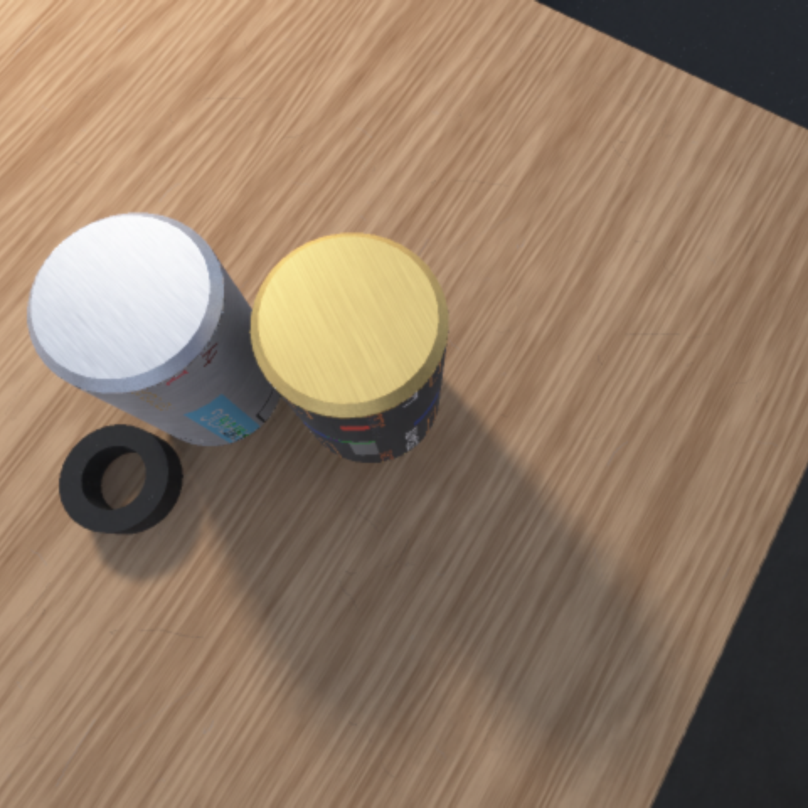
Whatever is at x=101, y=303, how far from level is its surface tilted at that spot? 0°
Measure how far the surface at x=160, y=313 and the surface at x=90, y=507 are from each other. 12.9 centimetres
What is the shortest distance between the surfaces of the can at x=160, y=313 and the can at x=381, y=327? 1.1 centimetres
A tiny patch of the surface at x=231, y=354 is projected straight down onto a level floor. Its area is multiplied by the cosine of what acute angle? 90°
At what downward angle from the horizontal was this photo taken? 75°
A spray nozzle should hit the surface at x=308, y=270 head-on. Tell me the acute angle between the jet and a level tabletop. 90°
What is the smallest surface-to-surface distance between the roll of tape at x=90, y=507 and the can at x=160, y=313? 0.5 centimetres
